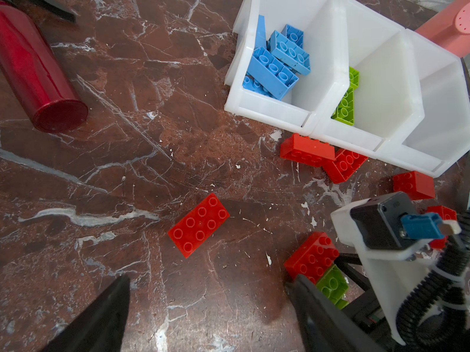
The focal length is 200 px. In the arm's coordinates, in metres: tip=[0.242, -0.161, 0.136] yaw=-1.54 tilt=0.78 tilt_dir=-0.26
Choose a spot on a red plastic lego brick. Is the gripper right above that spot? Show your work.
Red plastic lego brick: pixel (191, 231)
Spot straight below the gripper: (175, 258)
Gap right in the picture ~ 0.013 m
Gap up in the picture ~ 0.026 m
Picture right, in the arm's axes = (cos(yaw), sin(yaw)) = (cos(-1.54), sin(-1.54)) = (0.031, -1.000)
Picture up, in the arm's axes = (-sin(yaw), cos(yaw)) = (1.000, 0.031)
Move = gap right * picture right + gap up * picture up = 0.013 * (0.031, -1.000) + 0.026 * (1.000, 0.031) = (0.026, -0.012) m
New position = tip + move = (0.242, -0.161) + (0.026, -0.012) = (0.268, -0.173) m
Length of the move = sqrt(0.026**2 + (-0.012)**2) = 0.029 m
Lined up (within 0.02 m)? 0.029 >= 0.02, so no
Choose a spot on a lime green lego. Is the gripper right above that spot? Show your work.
Lime green lego: pixel (332, 285)
Spot straight below the gripper: (175, 258)
Gap right in the picture ~ 0.195 m
Gap up in the picture ~ -0.035 m
Picture right, in the arm's axes = (cos(yaw), sin(yaw)) = (cos(-1.54), sin(-1.54)) = (0.031, -1.000)
Picture up, in the arm's axes = (-sin(yaw), cos(yaw)) = (1.000, 0.031)
Move = gap right * picture right + gap up * picture up = 0.195 * (0.031, -1.000) + (-0.035) * (1.000, 0.031) = (-0.029, -0.196) m
New position = tip + move = (0.242, -0.161) + (-0.029, -0.196) = (0.213, -0.357) m
Length of the move = sqrt((-0.029)**2 + (-0.196)**2) = 0.198 m
Lined up (within 0.02 m)? 0.198 >= 0.02, so no
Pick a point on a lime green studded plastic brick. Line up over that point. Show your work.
Lime green studded plastic brick: pixel (342, 115)
Spot straight below the gripper: (175, 258)
Gap right in the picture ~ 0.236 m
Gap up in the picture ~ 0.183 m
Picture right, in the arm's axes = (cos(yaw), sin(yaw)) = (cos(-1.54), sin(-1.54)) = (0.031, -1.000)
Picture up, in the arm's axes = (-sin(yaw), cos(yaw)) = (1.000, 0.031)
Move = gap right * picture right + gap up * picture up = 0.236 * (0.031, -1.000) + 0.183 * (1.000, 0.031) = (0.190, -0.230) m
New position = tip + move = (0.242, -0.161) + (0.190, -0.230) = (0.432, -0.391) m
Length of the move = sqrt(0.190**2 + (-0.230)**2) = 0.298 m
Lined up already (within 0.02 m)? 0.298 >= 0.02, so no
